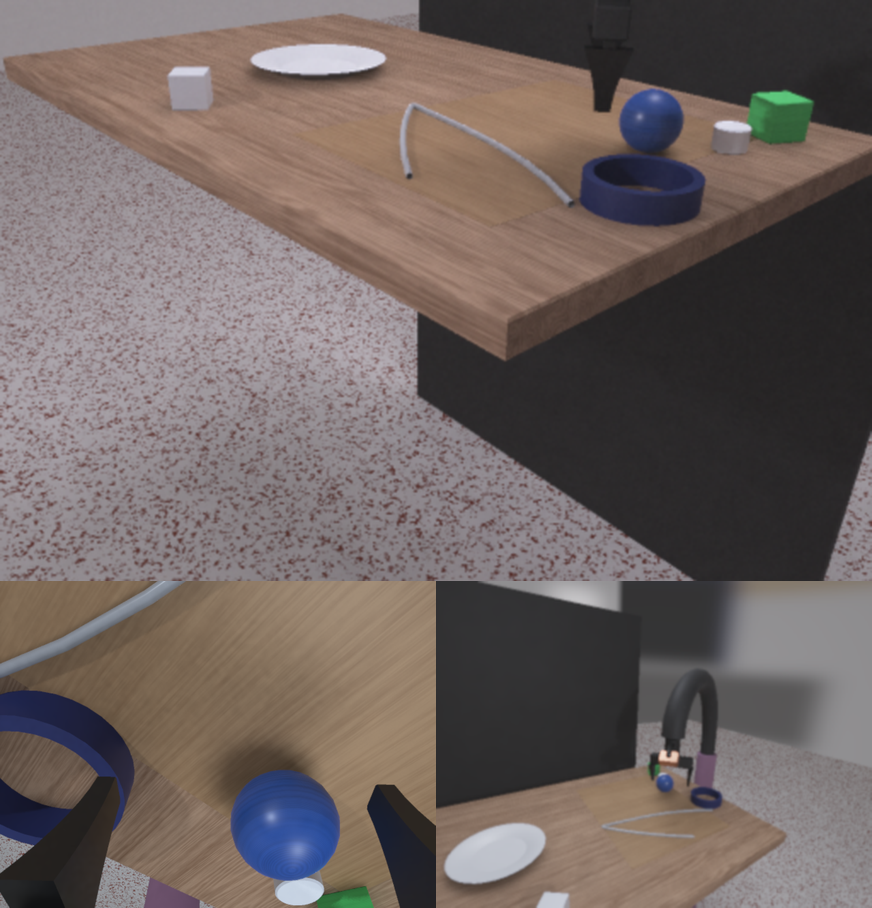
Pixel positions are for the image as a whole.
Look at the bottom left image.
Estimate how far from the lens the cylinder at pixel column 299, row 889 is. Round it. The cylinder at pixel column 299, row 889 sits about 23 centimetres away.
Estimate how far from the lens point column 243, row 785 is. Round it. Point column 243, row 785 sits about 20 centimetres away.
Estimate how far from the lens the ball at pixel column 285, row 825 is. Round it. The ball at pixel column 285, row 825 sits about 15 centimetres away.
